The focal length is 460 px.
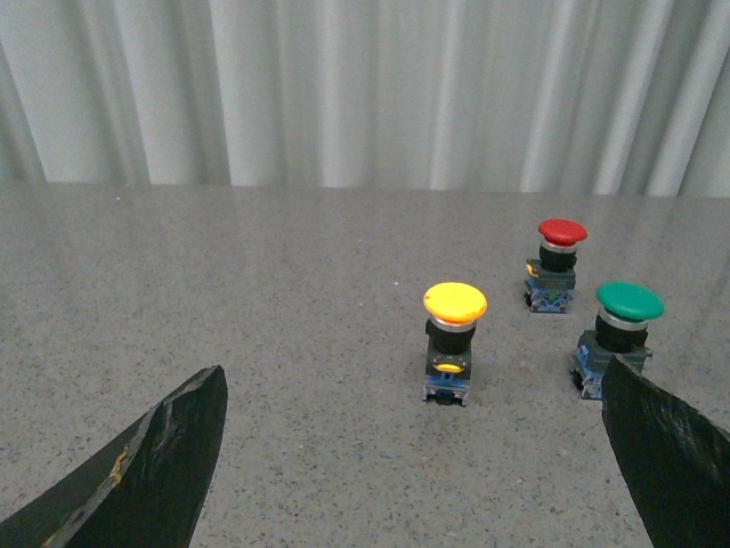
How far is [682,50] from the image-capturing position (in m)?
0.613

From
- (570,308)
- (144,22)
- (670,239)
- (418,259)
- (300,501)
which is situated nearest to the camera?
(300,501)

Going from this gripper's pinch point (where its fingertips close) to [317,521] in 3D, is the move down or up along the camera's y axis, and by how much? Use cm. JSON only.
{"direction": "down", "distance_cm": 10.2}

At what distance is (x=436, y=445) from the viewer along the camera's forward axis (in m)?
0.275

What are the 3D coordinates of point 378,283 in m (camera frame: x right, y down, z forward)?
(0.013, 0.003, 0.443)

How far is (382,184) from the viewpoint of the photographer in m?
0.711

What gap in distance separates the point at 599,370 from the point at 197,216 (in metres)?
0.492

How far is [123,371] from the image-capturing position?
328mm

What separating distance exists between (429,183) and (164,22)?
0.432 metres

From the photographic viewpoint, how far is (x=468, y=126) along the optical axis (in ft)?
2.154

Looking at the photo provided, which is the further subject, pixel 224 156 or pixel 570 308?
pixel 224 156

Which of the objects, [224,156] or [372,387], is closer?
[372,387]

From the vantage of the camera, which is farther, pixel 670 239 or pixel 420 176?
pixel 420 176

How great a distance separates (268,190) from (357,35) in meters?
0.247

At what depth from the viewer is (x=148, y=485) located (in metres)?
0.069

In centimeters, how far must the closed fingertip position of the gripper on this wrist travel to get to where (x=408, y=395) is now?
21.9

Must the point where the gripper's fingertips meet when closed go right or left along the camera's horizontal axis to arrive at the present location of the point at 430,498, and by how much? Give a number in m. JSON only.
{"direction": "right", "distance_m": 0.027}

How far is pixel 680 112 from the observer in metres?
0.639

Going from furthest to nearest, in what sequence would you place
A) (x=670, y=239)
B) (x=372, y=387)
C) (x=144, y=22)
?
(x=144, y=22), (x=670, y=239), (x=372, y=387)

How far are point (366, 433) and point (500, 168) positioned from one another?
526mm

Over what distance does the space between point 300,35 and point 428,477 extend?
1.928 ft

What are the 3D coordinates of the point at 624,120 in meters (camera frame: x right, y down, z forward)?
(0.370, -0.228, 0.642)

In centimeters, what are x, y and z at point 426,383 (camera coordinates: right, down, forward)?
(4.1, 6.7, 30.1)

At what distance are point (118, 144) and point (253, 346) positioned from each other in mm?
560

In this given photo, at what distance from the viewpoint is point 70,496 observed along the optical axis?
6.2 centimetres

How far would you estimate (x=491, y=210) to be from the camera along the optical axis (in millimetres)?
625

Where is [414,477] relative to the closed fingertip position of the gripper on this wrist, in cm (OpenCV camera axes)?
(1.9, 8.9, 15.3)
